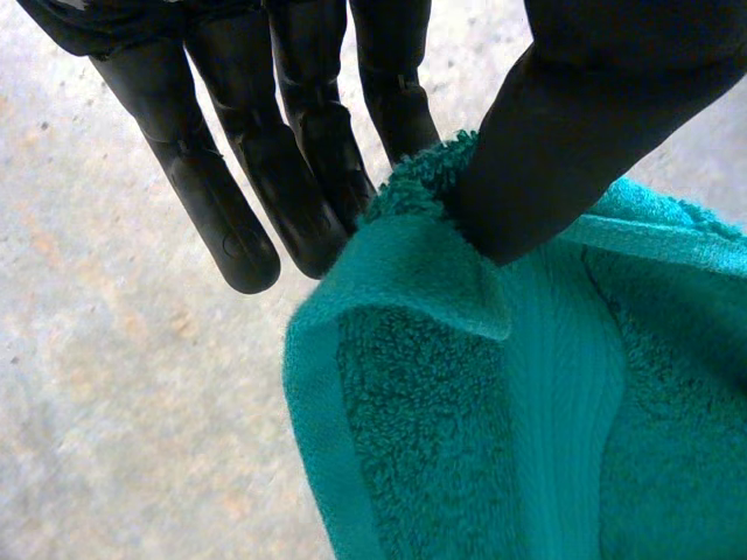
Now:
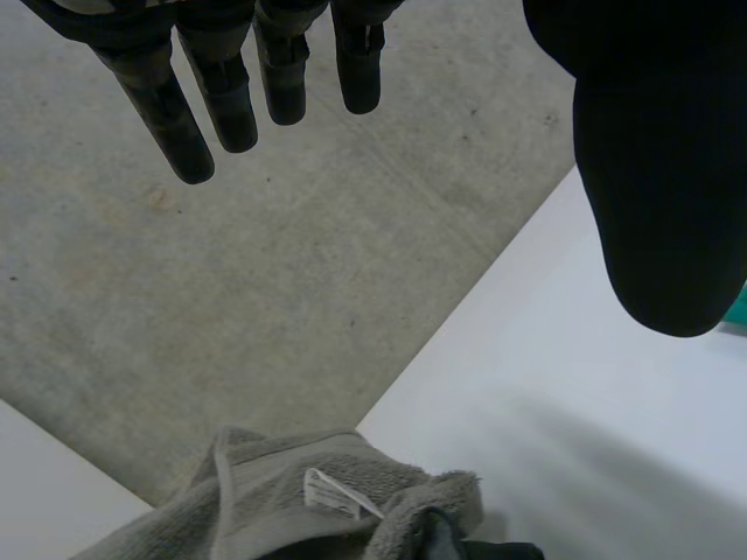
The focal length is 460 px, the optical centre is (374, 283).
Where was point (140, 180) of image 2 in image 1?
[172, 306]
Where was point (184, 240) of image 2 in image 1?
[189, 370]
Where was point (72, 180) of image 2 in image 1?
[112, 288]
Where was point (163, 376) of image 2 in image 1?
[116, 496]
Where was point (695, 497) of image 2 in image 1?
out of view
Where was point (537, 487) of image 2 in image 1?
out of view
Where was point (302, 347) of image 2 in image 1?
[260, 502]
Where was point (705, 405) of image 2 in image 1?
out of view
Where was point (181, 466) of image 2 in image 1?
out of view
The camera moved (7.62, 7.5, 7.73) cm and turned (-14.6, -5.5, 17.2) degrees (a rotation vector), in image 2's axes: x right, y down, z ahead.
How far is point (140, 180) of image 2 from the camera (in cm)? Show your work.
Match in image 1: (172, 306)
Lens distortion: small
Corrected for the turn = (172, 306) rotated by (14.6, 5.5, -17.2) degrees = (220, 242)
Shift in x = 220 - 140 = 80 px
Pixels from centre = 220 - 374 = -154 px
Depth = (focal length * move right - pixels from centre * move ahead) / shift = (460 * 7.62 - (-154) * 7.73) / 80 = (3505.2 - (-1190.42)) / 80 = 4695.62 / 80 = 58.7 cm
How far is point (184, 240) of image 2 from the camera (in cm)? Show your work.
Match in image 1: (189, 370)
Lens distortion: small
Corrected for the turn = (189, 370) rotated by (14.6, 5.5, -17.2) degrees = (257, 294)
Shift in x = 257 - 184 = 73 px
Pixels from centre = 257 - 374 = -117 px
Depth = (focal length * move right - pixels from centre * move ahead) / shift = (460 * 7.62 - (-117) * 7.73) / 73 = (3505.2 - (-904.41)) / 73 = 4409.61 / 73 = 60.4 cm
